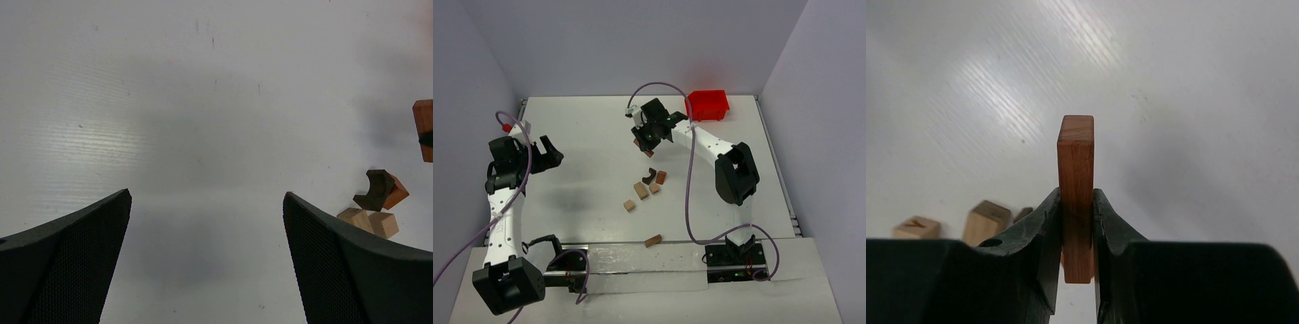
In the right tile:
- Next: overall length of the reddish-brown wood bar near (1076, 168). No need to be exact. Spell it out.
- four inches
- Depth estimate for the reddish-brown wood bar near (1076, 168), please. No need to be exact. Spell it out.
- five inches
